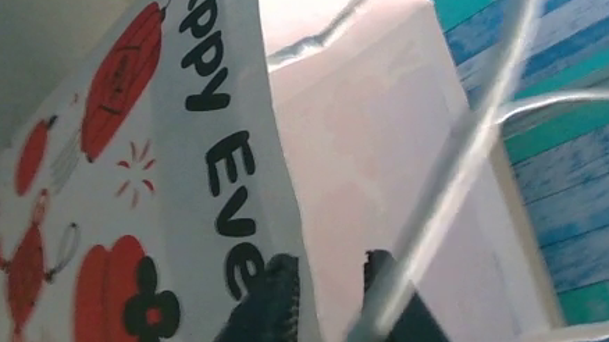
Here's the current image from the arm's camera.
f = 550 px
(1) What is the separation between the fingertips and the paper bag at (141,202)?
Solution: 9.1 centimeters
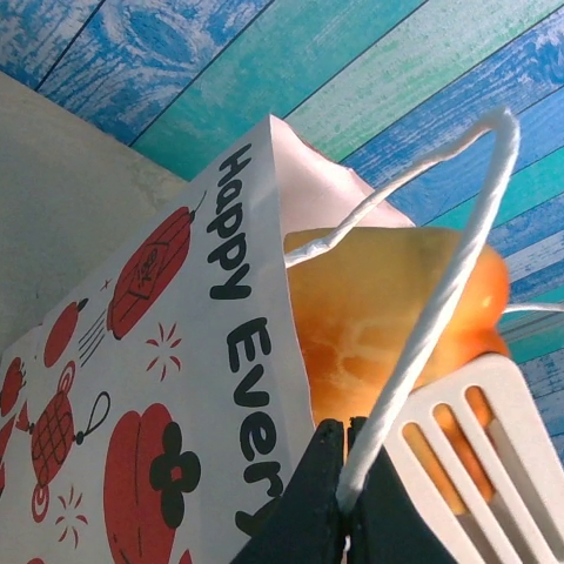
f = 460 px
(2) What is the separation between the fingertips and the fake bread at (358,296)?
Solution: 6.5 centimeters
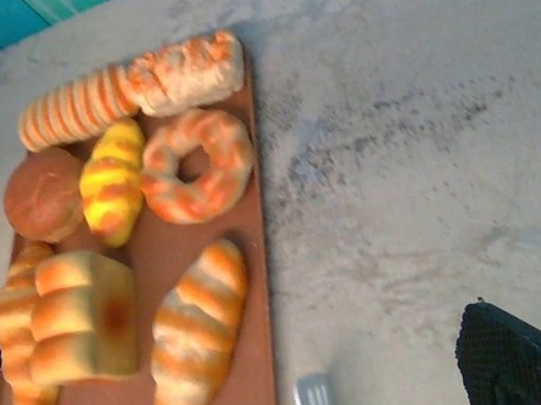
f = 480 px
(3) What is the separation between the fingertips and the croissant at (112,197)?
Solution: 32.7 centimeters
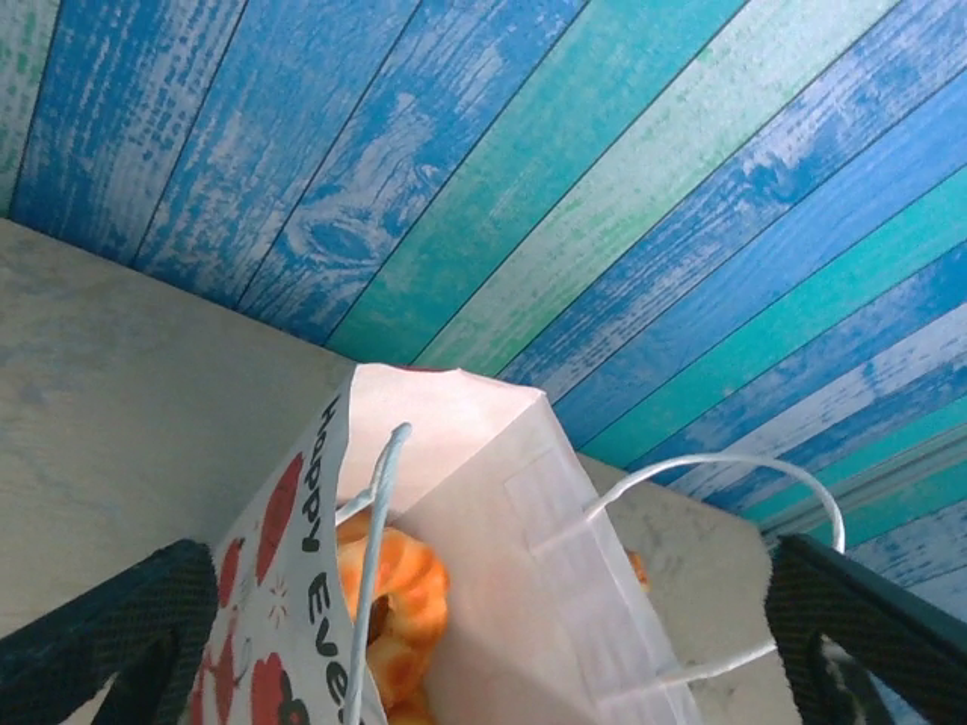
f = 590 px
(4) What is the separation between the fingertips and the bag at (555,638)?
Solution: 22.9 centimeters
